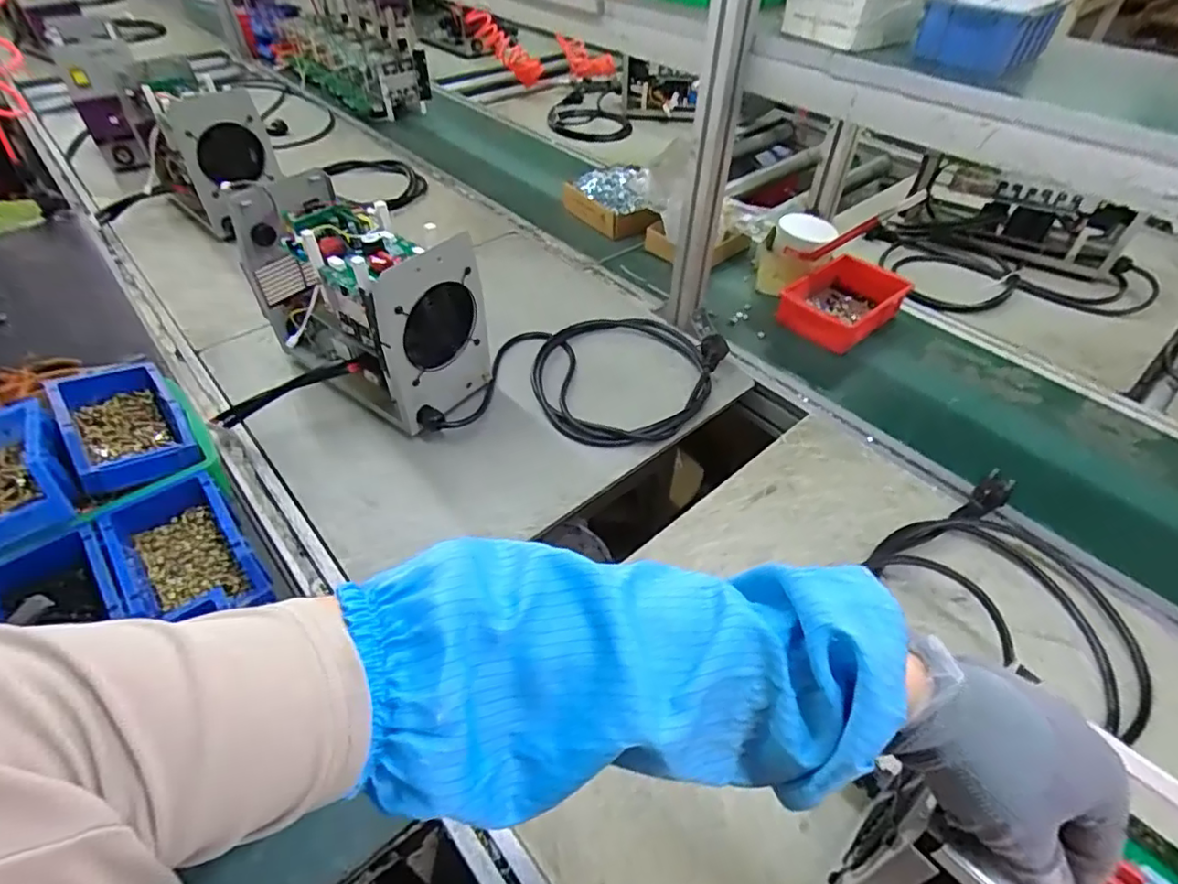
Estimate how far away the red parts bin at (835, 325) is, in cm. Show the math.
Edge pixels: (798, 279), (883, 326)
True span ≈ 15.8 cm
Span in the image = √((883 − 798)² + (326 − 279)²) = 97 px
Focal length ≈ 590 px
Distance from the camera = focal length × true span / span in the image = 590 × 15.8 / 97 = 96.1 cm
